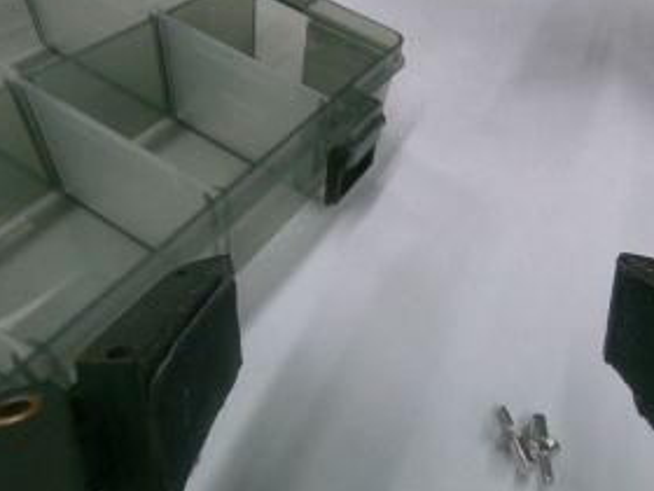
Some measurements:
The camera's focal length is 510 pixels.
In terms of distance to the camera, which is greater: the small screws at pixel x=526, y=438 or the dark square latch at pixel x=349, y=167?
dark square latch
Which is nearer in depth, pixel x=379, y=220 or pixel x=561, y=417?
pixel x=561, y=417
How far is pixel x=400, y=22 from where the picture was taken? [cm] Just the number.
26.2
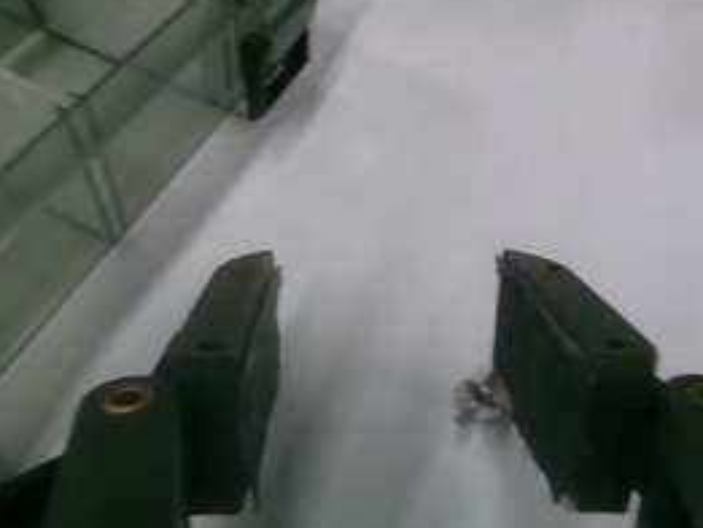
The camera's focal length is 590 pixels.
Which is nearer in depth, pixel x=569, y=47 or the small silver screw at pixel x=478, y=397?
small silver screw at pixel x=478, y=397
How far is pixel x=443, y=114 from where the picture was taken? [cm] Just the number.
16.4
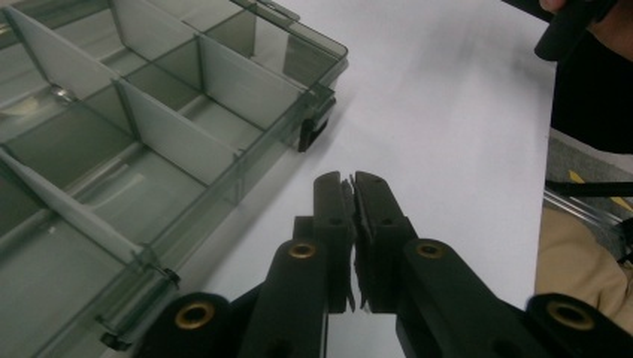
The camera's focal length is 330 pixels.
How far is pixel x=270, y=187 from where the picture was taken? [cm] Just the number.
16.9
